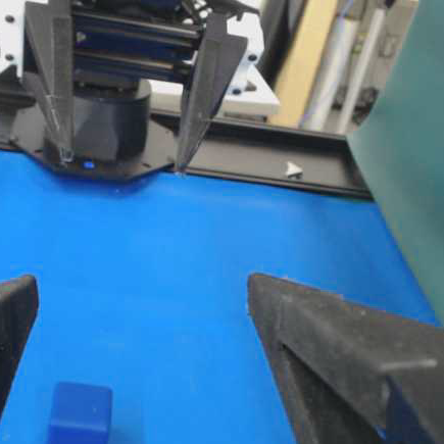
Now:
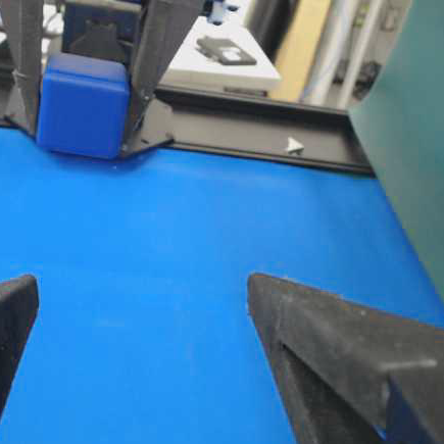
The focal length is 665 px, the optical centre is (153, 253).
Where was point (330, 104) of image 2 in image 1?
[329, 129]
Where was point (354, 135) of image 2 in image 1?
[353, 159]
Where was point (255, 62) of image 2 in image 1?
[255, 88]
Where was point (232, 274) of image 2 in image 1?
[232, 295]
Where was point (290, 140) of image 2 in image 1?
[289, 164]
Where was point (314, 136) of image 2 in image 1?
[314, 160]
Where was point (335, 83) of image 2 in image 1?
[334, 108]
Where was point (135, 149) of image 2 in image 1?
[136, 172]
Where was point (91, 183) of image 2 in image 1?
[93, 205]
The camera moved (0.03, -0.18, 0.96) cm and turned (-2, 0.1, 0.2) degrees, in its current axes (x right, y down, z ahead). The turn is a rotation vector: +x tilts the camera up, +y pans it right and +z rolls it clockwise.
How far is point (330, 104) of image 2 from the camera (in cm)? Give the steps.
Match in image 1: (329, 129)
Lens distortion: small
Corrected for the turn = (329, 129) rotated by (2, -0.1, -0.2) degrees = (329, 104)
Shift in x = 329 - 330 = -1 px, too small to triangulate
Depth by eye ≈ 211.3 cm
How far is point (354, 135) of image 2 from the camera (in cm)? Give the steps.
Match in image 1: (353, 159)
Lens distortion: small
Corrected for the turn = (353, 159) rotated by (2, -0.1, -0.2) degrees = (352, 135)
Shift in x = 352 - 354 = -2 px, too small to triangulate
Depth by eye ≈ 90.3 cm
